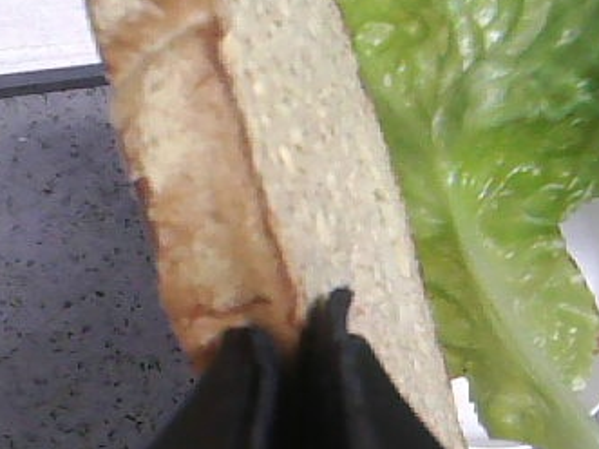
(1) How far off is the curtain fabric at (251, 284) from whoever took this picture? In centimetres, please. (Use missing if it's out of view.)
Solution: missing
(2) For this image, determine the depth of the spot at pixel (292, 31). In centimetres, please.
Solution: 14.2 centimeters
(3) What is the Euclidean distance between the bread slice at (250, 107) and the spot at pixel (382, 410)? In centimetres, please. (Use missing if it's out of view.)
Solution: 4.3 centimeters
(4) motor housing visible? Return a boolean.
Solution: false
